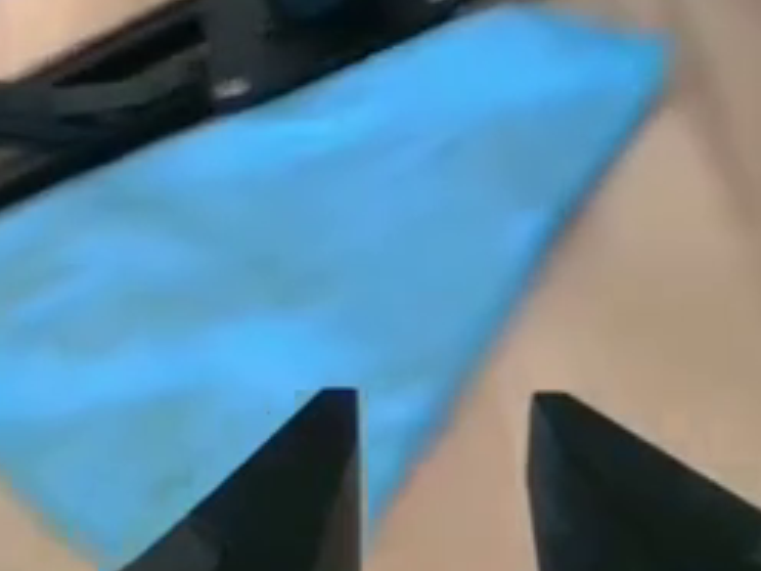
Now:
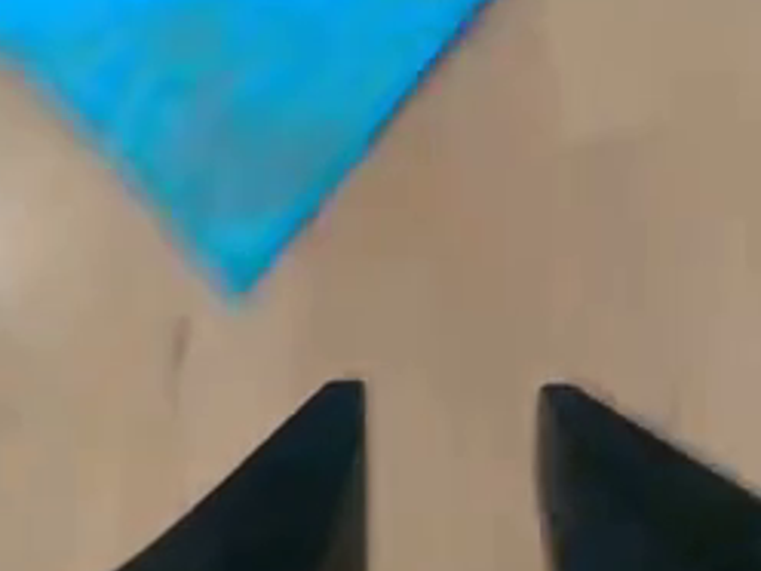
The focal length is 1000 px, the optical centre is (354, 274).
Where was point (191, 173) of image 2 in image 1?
hidden
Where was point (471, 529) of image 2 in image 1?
out of view
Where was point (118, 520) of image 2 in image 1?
out of view
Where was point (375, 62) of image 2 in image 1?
hidden
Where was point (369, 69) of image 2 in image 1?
hidden
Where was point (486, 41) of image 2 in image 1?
[457, 432]
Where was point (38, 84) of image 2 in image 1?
[5, 475]
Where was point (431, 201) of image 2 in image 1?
out of view
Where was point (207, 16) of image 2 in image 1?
[180, 410]
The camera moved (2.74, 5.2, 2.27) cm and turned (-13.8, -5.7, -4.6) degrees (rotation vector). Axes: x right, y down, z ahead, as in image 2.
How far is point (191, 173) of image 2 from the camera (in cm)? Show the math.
Match in image 1: hidden, so can't triangulate
Depth by eye ≈ 37.0 cm
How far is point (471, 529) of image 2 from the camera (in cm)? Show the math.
Match in image 1: out of view, so can't triangulate
Depth by eye ≈ 28.1 cm
